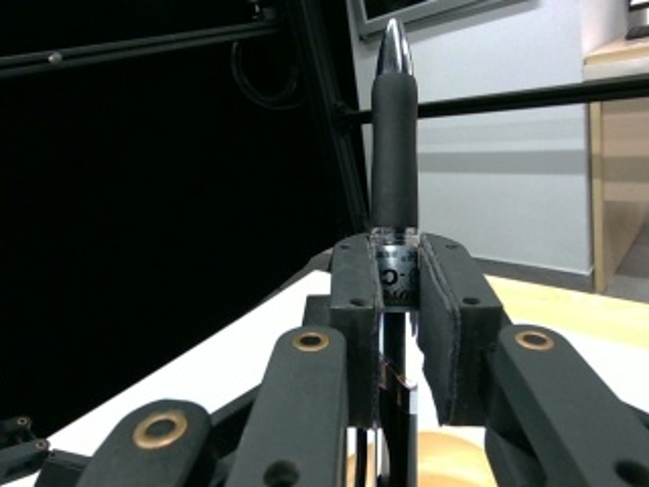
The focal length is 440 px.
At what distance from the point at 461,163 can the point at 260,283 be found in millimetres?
793

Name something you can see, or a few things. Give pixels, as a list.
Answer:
- pen (394, 130)

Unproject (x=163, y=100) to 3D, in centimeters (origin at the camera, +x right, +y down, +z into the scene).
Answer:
(-43.1, -38.6, 121.8)

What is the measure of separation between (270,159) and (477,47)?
725mm

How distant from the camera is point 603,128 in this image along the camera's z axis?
3.827ft

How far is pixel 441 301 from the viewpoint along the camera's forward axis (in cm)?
8.3

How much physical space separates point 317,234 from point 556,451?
5.239ft

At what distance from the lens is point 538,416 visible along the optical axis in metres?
0.053

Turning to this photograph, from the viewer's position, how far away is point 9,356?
1042 mm

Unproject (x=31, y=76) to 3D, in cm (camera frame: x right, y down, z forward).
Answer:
(-64.1, -36.8, 101.0)

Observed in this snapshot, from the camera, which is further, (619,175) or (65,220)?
(619,175)

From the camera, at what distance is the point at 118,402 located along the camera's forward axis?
1.411 ft

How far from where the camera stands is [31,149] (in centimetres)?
102.9

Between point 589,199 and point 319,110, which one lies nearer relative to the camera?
point 589,199

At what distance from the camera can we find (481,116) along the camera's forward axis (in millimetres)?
1371

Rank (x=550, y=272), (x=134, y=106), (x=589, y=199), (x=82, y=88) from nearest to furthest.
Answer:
(x=82, y=88) → (x=134, y=106) → (x=589, y=199) → (x=550, y=272)

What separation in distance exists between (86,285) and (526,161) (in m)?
1.288

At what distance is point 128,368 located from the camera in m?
1.224
